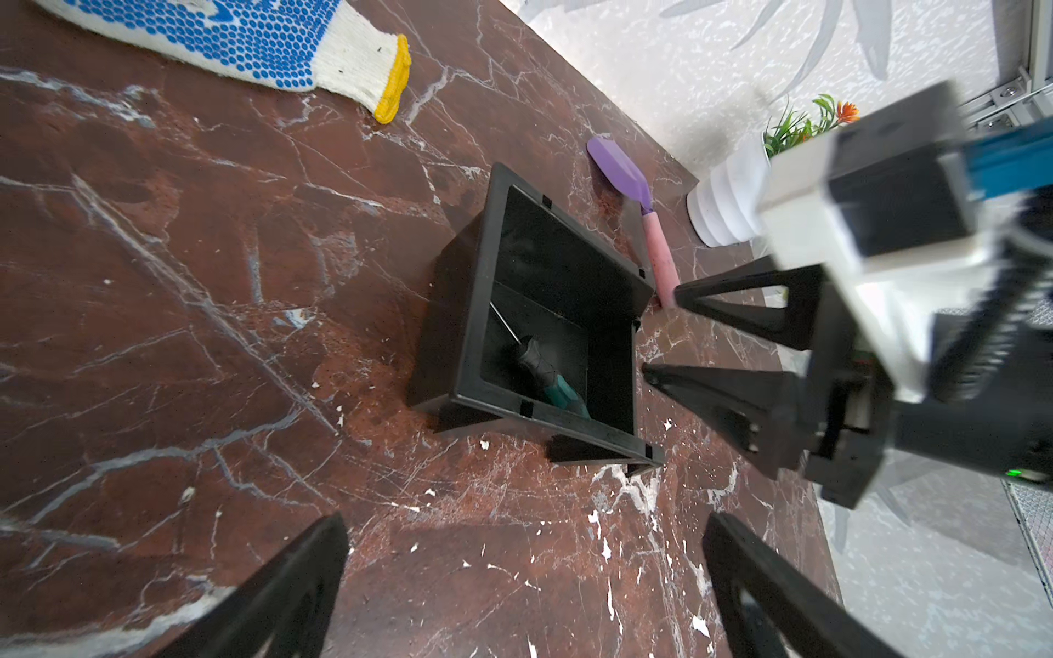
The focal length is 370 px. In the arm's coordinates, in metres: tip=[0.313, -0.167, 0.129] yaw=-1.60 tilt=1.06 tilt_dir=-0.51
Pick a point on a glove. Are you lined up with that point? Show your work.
Glove: pixel (283, 44)
Where the gripper would land, going straight down: (365, 524)
Error right in the image ~ -0.088 m
Error up in the image ~ 0.234 m
Image right, in the arm's axes = (cos(yaw), sin(yaw)) = (cos(-1.60), sin(-1.60)) = (-0.029, -1.000)
Image up, in the arm's axes = (-sin(yaw), cos(yaw)) = (1.000, -0.029)
Move = error right * image right + error up * image up = -0.088 * (-0.029, -1.000) + 0.234 * (1.000, -0.029) = (0.237, 0.081) m
Target = tip + move = (0.313, -0.167) + (0.237, 0.081) = (0.550, -0.086) m
Distance to move = sqrt(0.237**2 + 0.081**2) = 0.250 m
Lined up (within 0.02 m)? 0.250 >= 0.02, so no
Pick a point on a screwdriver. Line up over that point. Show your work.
Screwdriver: pixel (565, 393)
Where the gripper would land, going straight down: (365, 524)
Error right in the image ~ 0.114 m
Error up in the image ~ 0.071 m
Image right, in the arm's axes = (cos(yaw), sin(yaw)) = (cos(-1.60), sin(-1.60)) = (-0.029, -1.000)
Image up, in the arm's axes = (-sin(yaw), cos(yaw)) = (1.000, -0.029)
Move = error right * image right + error up * image up = 0.114 * (-0.029, -1.000) + 0.071 * (1.000, -0.029) = (0.068, -0.116) m
Target = tip + move = (0.313, -0.167) + (0.068, -0.116) = (0.381, -0.283) m
Distance to move = sqrt(0.068**2 + (-0.116)**2) = 0.134 m
Lined up already (within 0.02 m)? 0.134 >= 0.02, so no
